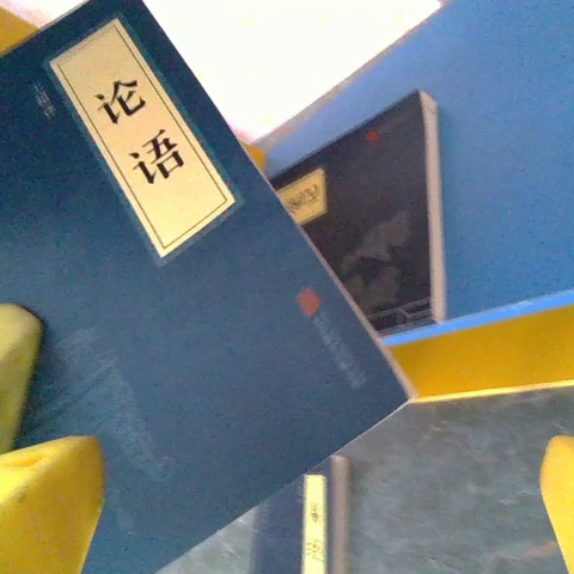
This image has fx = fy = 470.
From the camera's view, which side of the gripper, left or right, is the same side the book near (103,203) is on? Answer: left
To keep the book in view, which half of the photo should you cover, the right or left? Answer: right
